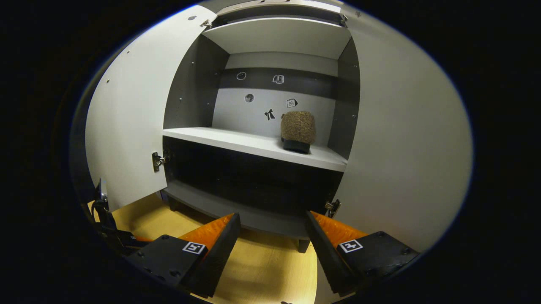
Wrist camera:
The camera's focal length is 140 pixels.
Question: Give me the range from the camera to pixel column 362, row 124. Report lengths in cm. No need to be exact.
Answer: I'd estimate 18 centimeters.

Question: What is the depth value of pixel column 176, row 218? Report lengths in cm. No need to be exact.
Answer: Somewhere near 34 centimeters.

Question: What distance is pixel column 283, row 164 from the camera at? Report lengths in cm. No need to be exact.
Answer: The camera is 51 centimeters from pixel column 283, row 164.

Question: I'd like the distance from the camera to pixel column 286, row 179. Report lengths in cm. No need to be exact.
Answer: The camera is 52 centimeters from pixel column 286, row 179.

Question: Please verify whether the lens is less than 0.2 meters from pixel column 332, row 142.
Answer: No.

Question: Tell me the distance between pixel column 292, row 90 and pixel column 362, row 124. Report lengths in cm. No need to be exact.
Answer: Roughly 36 centimeters in a straight line.

